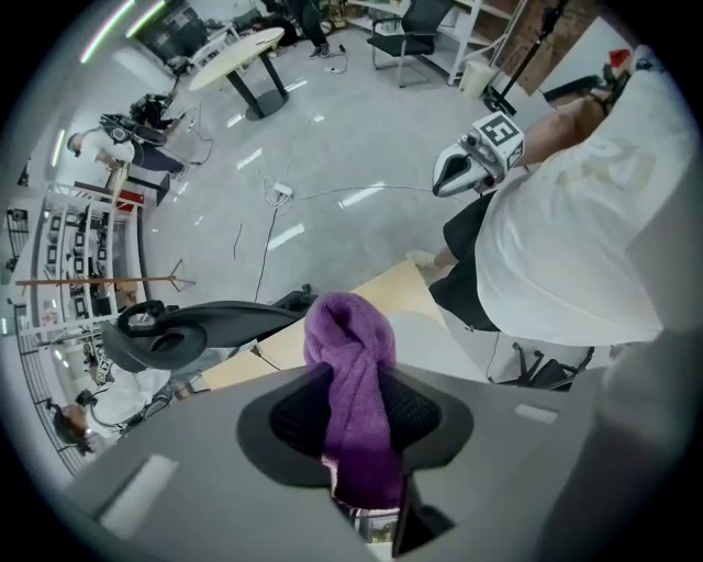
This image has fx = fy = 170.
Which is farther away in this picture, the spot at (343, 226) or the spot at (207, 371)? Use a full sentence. Comparing how far the spot at (343, 226) and the spot at (207, 371) are from the camera, the farther is the spot at (343, 226).
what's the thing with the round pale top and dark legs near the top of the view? it's a table.
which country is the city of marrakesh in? marrakesh is in morocco.
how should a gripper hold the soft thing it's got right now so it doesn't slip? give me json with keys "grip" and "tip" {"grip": "firm, steady pinch on a bunched-up part", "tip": "fabric squashes easily, so close the jaws well and move slowly so it doesn't snag"}
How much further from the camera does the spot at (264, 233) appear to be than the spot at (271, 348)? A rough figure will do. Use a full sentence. Subtracting the depth of the spot at (271, 348) from that of the spot at (264, 233) gives 794 millimeters.
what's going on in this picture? a fisheye view of a bright workshop-like room with a grey floor, with a gripper in front and several people, tables, chairs and shelves around.
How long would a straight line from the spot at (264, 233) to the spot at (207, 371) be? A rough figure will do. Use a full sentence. The 3D distance between the spot at (264, 233) and the spot at (207, 371) comes to 1116 millimeters.
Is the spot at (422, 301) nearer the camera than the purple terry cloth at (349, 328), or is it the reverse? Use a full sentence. Between the spot at (422, 301) and the purple terry cloth at (349, 328), the one more in the foreground is the purple terry cloth at (349, 328).
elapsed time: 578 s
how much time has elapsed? 578 seconds
